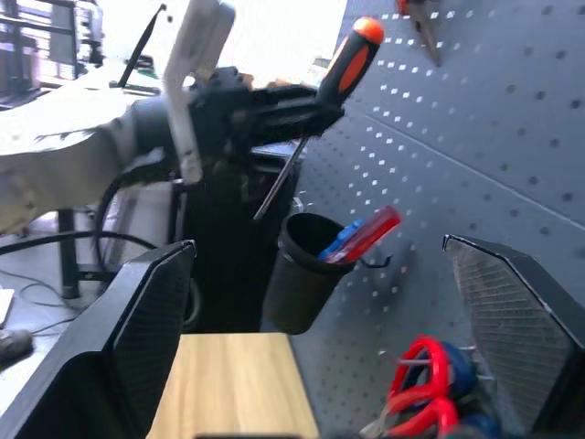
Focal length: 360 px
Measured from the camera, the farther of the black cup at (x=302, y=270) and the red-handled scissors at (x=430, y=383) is the black cup.
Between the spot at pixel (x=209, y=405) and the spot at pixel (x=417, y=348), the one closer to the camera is the spot at pixel (x=417, y=348).
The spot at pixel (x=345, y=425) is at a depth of 0.409 meters.
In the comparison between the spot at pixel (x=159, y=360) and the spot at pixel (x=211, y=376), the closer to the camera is the spot at pixel (x=159, y=360).
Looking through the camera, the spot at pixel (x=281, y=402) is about 0.500 meters away.
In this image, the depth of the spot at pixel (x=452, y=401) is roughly 0.229 meters.
